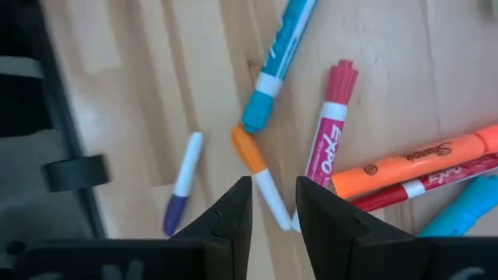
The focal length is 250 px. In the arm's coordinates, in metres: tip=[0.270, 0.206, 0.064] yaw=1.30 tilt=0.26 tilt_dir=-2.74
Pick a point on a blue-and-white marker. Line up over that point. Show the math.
Blue-and-white marker: pixel (258, 124)
Going straight down, the gripper lands at: (282, 149)
Offset right in the image: about -0.016 m
Offset up in the image: about 0.020 m
Image right, in the arm's axes = (cos(yaw), sin(yaw)) = (cos(1.30), sin(1.30)) = (0.267, 0.964)
Image up, in the arm's axes = (-sin(yaw), cos(yaw)) = (-0.964, 0.267)
Move = offset right * image right + offset up * image up = -0.016 * (0.267, 0.964) + 0.020 * (-0.964, 0.267) = (-0.024, -0.010) m
Target = tip + move = (0.270, 0.206) + (-0.024, -0.010) = (0.246, 0.196) m
Length of the move = sqrt((-0.024)^2 + (-0.010)^2) = 0.026 m
Lined up before moving (within 0.02 m)? 0.026 >= 0.02, so no
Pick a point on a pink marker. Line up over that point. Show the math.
Pink marker: pixel (343, 75)
Going straight down, the gripper lands at: (282, 149)
Offset right in the image: about 0.038 m
Offset up in the image: about 0.053 m
Image right, in the arm's axes = (cos(yaw), sin(yaw)) = (cos(1.30), sin(1.30)) = (0.267, 0.964)
Image up, in the arm's axes = (-sin(yaw), cos(yaw)) = (-0.964, 0.267)
Move = offset right * image right + offset up * image up = 0.038 * (0.267, 0.964) + 0.053 * (-0.964, 0.267) = (-0.041, 0.051) m
Target = tip + move = (0.270, 0.206) + (-0.041, 0.051) = (0.229, 0.257) m
Length of the move = sqrt((-0.041)^2 + 0.051^2) = 0.065 m
Lined up before moving (within 0.02 m)? 0.065 >= 0.02, so no
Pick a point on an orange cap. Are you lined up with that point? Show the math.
Orange cap: pixel (243, 141)
Going straight down, the gripper lands at: (282, 149)
Offset right in the image: about -0.027 m
Offset up in the image: about 0.008 m
Image right, in the arm's axes = (cos(yaw), sin(yaw)) = (cos(1.30), sin(1.30)) = (0.267, 0.964)
Image up, in the arm's axes = (-sin(yaw), cos(yaw)) = (-0.964, 0.267)
Move = offset right * image right + offset up * image up = -0.027 * (0.267, 0.964) + 0.008 * (-0.964, 0.267) = (-0.015, -0.024) m
Target = tip + move = (0.270, 0.206) + (-0.015, -0.024) = (0.255, 0.182) m
Length of the move = sqrt((-0.015)^2 + (-0.024)^2) = 0.028 m
Lined up (within 0.02 m)? 0.028 >= 0.02, so no
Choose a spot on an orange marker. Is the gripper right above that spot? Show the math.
Orange marker: pixel (436, 156)
Going straight down, the gripper lands at: (282, 149)
Offset right in the image: about 0.098 m
Offset up in the image: about 0.002 m
Image right, in the arm's axes = (cos(yaw), sin(yaw)) = (cos(1.30), sin(1.30)) = (0.267, 0.964)
Image up, in the arm's axes = (-sin(yaw), cos(yaw)) = (-0.964, 0.267)
Move = offset right * image right + offset up * image up = 0.098 * (0.267, 0.964) + 0.002 * (-0.964, 0.267) = (0.024, 0.095) m
Target = tip + move = (0.270, 0.206) + (0.024, 0.095) = (0.294, 0.301) m
Length of the move = sqrt(0.024^2 + 0.095^2) = 0.098 m
Lined up (within 0.02 m)? 0.098 >= 0.02, so no
